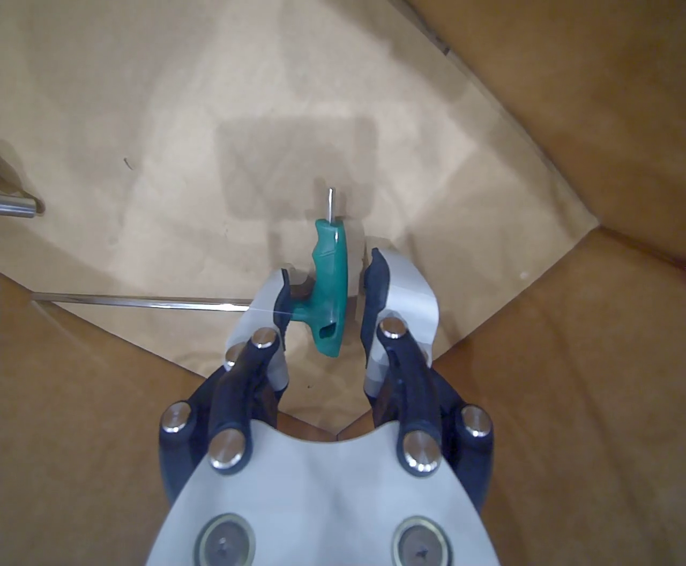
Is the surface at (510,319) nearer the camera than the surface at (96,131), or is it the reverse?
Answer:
The surface at (96,131), by the look of it.
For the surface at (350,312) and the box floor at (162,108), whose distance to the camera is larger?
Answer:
Looks like the surface at (350,312).
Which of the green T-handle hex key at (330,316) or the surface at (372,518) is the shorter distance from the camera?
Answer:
It's the surface at (372,518).
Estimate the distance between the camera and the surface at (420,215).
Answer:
Depth: 4.7 inches.
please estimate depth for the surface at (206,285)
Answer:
Its depth is about 5.5 inches.
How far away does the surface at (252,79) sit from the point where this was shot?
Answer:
Estimated at 3.8 inches.
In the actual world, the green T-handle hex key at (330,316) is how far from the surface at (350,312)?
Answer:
About 1.3 inches apart.
